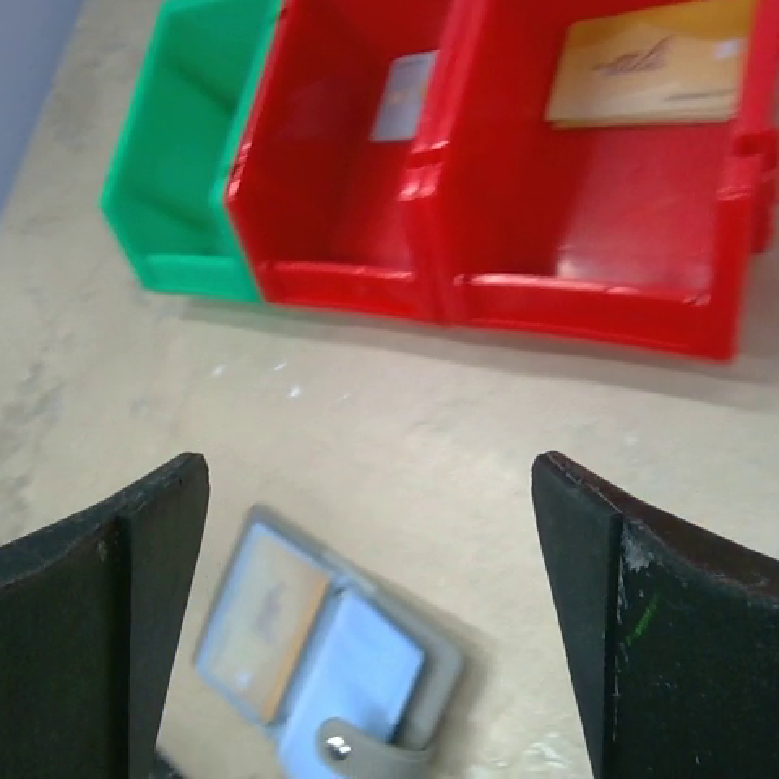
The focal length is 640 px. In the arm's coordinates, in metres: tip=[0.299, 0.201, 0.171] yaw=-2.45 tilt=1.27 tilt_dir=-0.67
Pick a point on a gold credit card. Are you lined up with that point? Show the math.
Gold credit card: pixel (664, 64)
Going straight down, the gripper lands at: (574, 528)
Error right in the picture ≈ 0.068 m
Error up in the picture ≈ 0.202 m
Picture right, in the arm's axes = (cos(yaw), sin(yaw)) = (cos(-2.45), sin(-2.45)) = (-0.770, -0.638)
Picture up, in the arm's axes = (-sin(yaw), cos(yaw)) = (0.638, -0.770)
Move = error right × picture right + error up × picture up = 0.068 × (-0.770, -0.638) + 0.202 × (0.638, -0.770) = (0.077, -0.199) m
New position = tip + move = (0.299, 0.201) + (0.077, -0.199) = (0.376, 0.002) m
Distance to move = √(0.077² + (-0.199)²) = 0.213 m
Lined up (within 0.02 m)? 0.213 ≥ 0.02, so no
